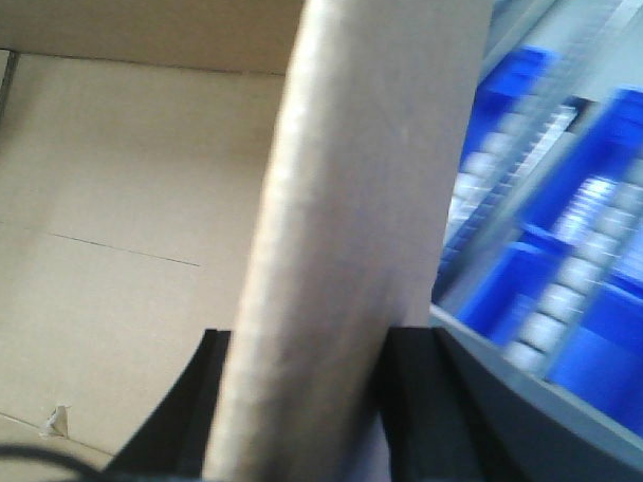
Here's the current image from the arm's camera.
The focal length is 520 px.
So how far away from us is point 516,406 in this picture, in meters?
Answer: approx. 0.082 m
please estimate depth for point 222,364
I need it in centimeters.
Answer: approx. 9.8 cm
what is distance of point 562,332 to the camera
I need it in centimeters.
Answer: approx. 47.1 cm
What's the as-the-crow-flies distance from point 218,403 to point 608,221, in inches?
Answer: approx. 21.2 in
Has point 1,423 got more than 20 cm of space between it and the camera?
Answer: yep
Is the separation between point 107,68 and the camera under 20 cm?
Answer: nope
